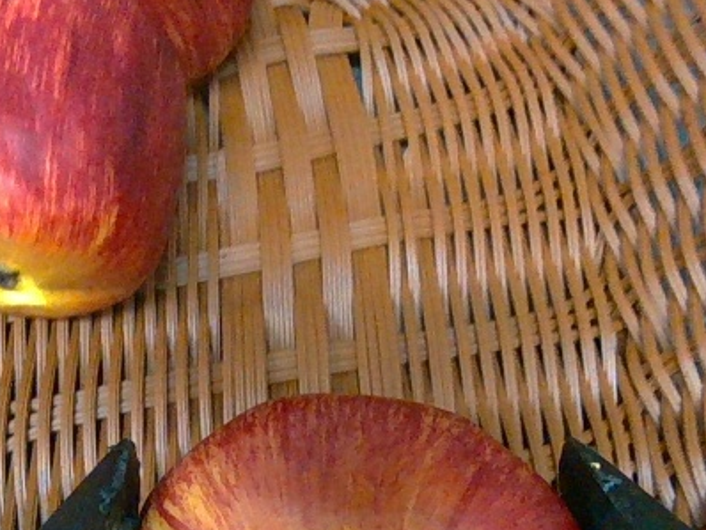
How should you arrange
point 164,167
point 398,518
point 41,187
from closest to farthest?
point 398,518 → point 41,187 → point 164,167

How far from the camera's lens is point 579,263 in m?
0.194

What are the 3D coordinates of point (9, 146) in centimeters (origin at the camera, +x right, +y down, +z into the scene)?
(-5.8, -2.0, 11.5)

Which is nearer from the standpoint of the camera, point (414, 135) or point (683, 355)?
point (683, 355)

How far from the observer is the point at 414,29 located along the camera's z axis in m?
0.216

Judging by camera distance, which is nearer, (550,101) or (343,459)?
(343,459)

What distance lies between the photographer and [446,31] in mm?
217

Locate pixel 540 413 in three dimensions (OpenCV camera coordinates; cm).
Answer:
(4.5, 3.6, 17.5)

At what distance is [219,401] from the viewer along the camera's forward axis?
0.553 feet

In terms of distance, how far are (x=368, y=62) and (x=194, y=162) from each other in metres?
0.058

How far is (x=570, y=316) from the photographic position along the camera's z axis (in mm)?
188

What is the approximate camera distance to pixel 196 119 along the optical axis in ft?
0.639

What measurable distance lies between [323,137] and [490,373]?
78 mm

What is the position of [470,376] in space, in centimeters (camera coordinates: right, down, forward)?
(2.8, 2.7, 17.6)

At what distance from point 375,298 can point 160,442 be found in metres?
0.064

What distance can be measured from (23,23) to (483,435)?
103 millimetres

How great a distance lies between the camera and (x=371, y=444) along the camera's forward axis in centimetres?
8.3

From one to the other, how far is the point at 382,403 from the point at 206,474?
23 mm

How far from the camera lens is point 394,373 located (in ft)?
0.571

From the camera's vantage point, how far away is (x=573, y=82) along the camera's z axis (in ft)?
0.690

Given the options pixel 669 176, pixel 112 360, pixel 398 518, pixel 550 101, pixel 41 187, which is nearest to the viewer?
pixel 398 518

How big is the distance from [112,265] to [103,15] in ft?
0.155

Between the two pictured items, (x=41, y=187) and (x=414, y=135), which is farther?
(x=414, y=135)
